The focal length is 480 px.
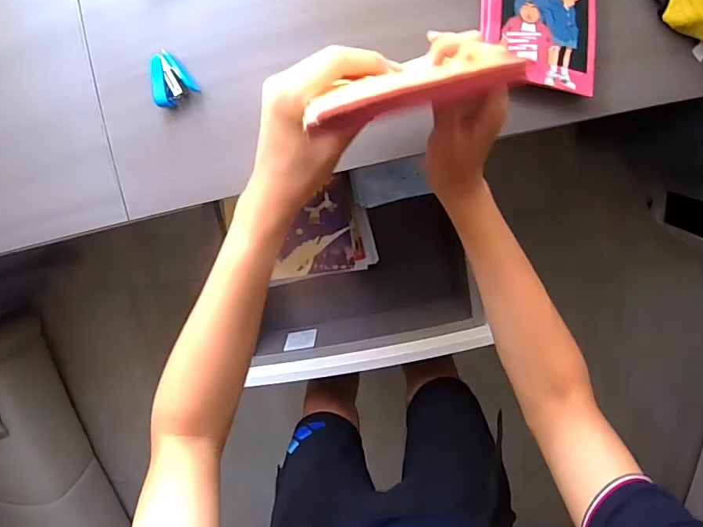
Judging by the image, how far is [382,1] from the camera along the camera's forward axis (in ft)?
1.591

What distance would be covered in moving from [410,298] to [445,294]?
62mm

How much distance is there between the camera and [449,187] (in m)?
0.379

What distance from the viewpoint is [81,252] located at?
135.1 cm

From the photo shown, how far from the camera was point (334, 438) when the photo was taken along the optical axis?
77.2 centimetres

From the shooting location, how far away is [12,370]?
119.3 cm

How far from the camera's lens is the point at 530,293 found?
40.5cm

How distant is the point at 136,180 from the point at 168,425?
0.936 feet

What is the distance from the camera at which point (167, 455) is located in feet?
1.191

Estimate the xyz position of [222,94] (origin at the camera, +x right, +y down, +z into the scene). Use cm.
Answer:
(-13.6, -18.2, 48.3)

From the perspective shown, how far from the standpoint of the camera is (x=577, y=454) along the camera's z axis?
13.36 inches

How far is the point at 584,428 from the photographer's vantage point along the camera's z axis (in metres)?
0.348

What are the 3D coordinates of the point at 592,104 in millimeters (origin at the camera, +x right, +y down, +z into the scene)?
(283, -168, 477)

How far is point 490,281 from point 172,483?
1.034 feet

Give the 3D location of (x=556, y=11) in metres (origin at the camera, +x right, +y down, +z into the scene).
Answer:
(0.224, -0.247, 0.414)
